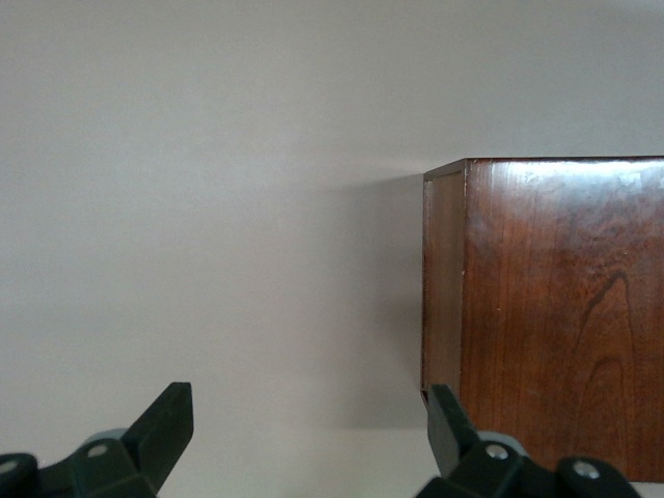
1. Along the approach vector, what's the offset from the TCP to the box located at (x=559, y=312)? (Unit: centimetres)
24.0
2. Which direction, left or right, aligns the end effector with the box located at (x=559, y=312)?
right
